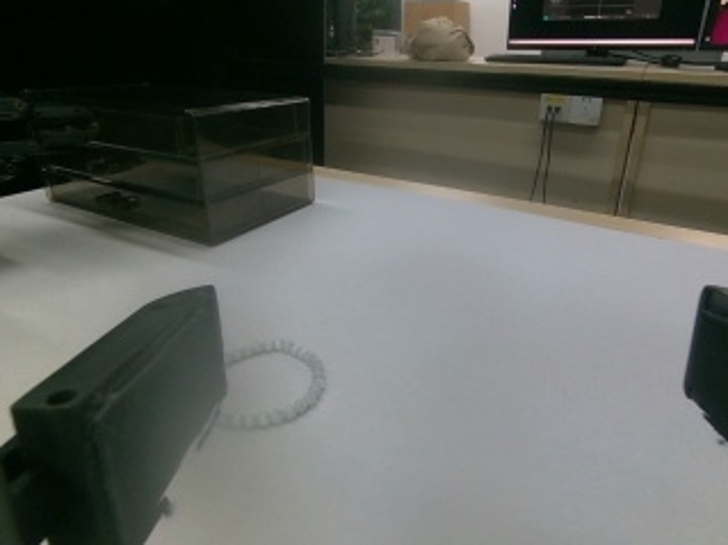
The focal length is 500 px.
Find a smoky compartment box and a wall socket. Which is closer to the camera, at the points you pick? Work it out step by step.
Smoky compartment box: at (190, 167), depth ≈ 37.0 cm
Wall socket: at (576, 110), depth ≈ 139.1 cm
Comparison: 37.0 < 139.1
Answer: smoky compartment box
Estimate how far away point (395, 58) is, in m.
1.646
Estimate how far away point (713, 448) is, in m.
0.210
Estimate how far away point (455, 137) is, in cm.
159.2
